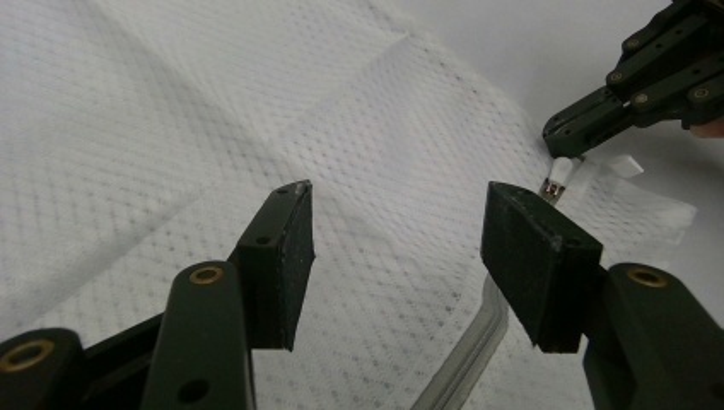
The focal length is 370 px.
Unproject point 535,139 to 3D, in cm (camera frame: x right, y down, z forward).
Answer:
(10.7, -4.1, 22.7)

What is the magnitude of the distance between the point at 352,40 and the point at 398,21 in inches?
1.55

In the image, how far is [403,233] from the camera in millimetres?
179

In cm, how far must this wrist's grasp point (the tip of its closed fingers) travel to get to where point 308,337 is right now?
7.0

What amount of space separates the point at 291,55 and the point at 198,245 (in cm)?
11.6

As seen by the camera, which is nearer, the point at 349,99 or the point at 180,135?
the point at 180,135

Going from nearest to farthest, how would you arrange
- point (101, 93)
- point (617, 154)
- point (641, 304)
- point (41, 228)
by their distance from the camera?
point (641, 304) < point (41, 228) < point (101, 93) < point (617, 154)

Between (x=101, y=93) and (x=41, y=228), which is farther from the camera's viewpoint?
(x=101, y=93)

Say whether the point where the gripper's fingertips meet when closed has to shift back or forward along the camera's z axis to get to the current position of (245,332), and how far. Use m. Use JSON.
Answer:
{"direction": "back", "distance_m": 0.054}

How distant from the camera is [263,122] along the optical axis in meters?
0.18

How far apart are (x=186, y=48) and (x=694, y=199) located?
1.063 ft

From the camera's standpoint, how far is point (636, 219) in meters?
0.20

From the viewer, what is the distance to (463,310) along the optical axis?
6.65 inches

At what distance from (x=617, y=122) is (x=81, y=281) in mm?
259

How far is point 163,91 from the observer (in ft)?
0.57

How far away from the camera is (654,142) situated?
0.841 ft

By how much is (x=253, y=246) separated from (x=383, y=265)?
0.10 metres

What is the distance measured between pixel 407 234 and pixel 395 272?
0.81 inches

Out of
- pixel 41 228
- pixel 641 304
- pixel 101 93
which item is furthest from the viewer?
pixel 101 93

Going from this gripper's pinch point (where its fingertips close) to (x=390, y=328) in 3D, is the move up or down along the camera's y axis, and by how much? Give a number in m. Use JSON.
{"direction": "down", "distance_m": 0.050}

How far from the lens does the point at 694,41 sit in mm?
188

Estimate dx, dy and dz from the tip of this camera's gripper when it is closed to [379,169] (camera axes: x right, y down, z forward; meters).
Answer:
(-0.001, -0.020, 0.080)

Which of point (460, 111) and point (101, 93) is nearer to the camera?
point (101, 93)

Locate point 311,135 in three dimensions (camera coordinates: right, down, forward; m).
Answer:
(-0.026, -0.035, 0.188)

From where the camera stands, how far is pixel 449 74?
233 mm

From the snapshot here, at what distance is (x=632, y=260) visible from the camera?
0.645 feet

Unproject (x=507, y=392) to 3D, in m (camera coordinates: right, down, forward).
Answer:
(0.063, 0.081, 0.159)
